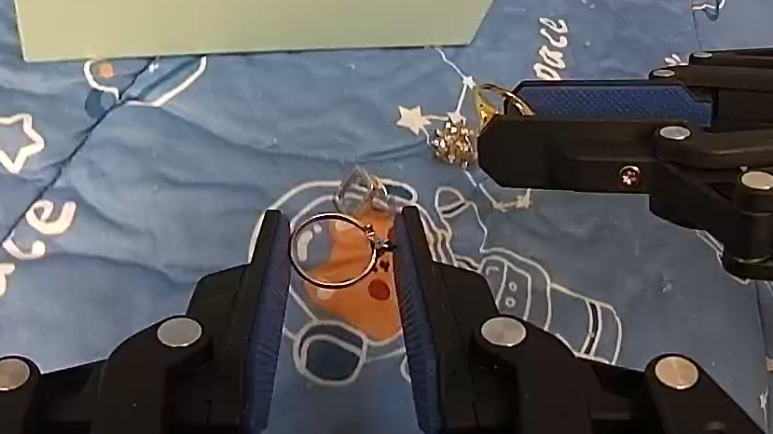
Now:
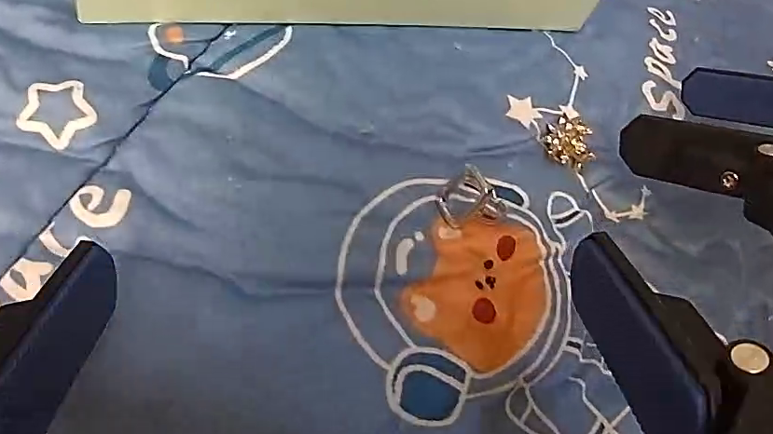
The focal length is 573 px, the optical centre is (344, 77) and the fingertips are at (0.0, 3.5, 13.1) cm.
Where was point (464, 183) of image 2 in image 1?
[357, 183]
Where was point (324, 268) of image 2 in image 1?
[236, 258]
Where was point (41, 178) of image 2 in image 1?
[1, 196]
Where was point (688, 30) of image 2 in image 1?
[580, 35]
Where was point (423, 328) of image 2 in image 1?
[324, 304]
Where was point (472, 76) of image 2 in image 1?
[366, 91]
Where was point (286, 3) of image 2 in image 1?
[202, 37]
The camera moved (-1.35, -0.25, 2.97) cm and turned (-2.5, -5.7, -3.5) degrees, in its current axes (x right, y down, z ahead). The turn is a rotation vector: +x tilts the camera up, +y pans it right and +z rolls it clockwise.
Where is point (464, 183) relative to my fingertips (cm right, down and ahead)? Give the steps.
Same point in image 1: (357, 183)
Lens distortion: small
Corrected for the turn = (357, 183) rotated by (2.5, 5.7, 3.5) degrees = (408, 160)
Parallax in x = 408 - 464 = -56 px
Pixels from centre = 408 - 344 = 64 px
Depth = (focal length * move right - pixels from centre * move ahead) / parallax = (573 * (-1.35) - 64 * 2.97) / (-56) = (-773.55 - 190.08) / (-56) = -963.63 / (-56) = 17.2 cm
Right of the camera: about 3.7 cm
Down from the camera: about 3.3 cm
From the fingertips = (right, down, depth) - fingertips = (3.7, 3.3, 17.2) - (0.0, 3.5, 13.1) = (3.7, -0.2, 4.1) cm
If I closed now, would that point be between the fingertips? no
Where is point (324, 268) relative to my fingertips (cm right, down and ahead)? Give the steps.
Same point in image 1: (236, 258)
Lens distortion: small
Corrected for the turn = (236, 258) rotated by (2.5, 5.7, 3.5) degrees = (285, 223)
Parallax in y = 223 - 268 = -45 px
Pixels from centre = 223 - 77 = 146 px
Depth = (focal length * move down - pixels from centre * move ahead) / parallax = (573 * (-0.25) - 146 * 2.97) / (-45) = (-143.25 - 433.62) / (-45) = -576.87 / (-45) = 12.8 cm
Right of the camera = (x - centre x) * depth / focal length = (324 - 344) * 12.8 / 573 = -0.4 cm
Down from the camera = (y - centre y) * depth / focal length = (268 - 77) * 12.8 / 573 = 4.3 cm
From the fingertips = (right, down, depth) - fingertips = (-0.4, 4.3, 12.8) - (0.0, 3.5, 13.1) = (-0.4, 0.8, -0.3) cm
If I closed now, would that point be between the fingertips? yes
